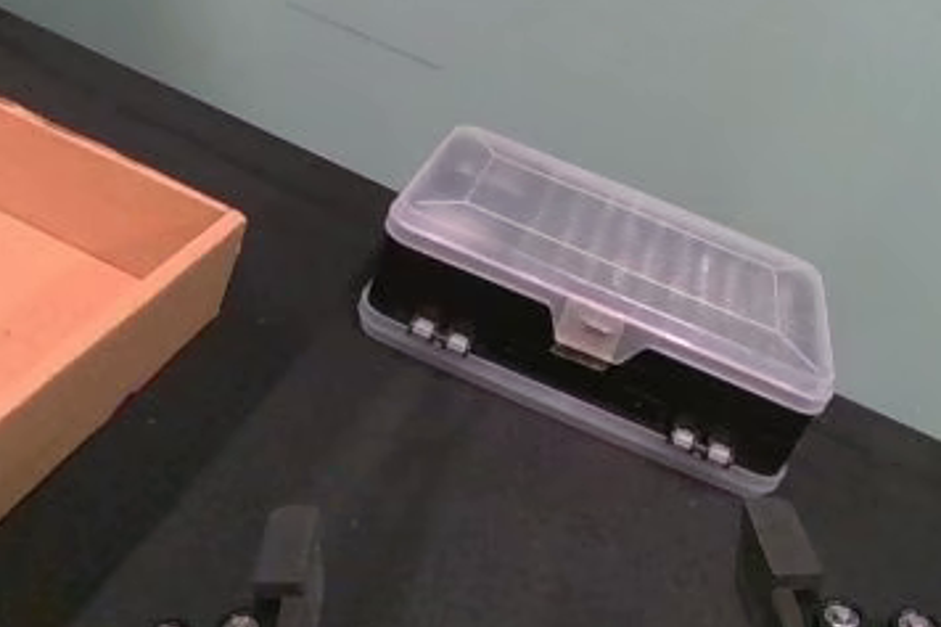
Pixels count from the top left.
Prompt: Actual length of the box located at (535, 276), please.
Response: 15.2 cm.

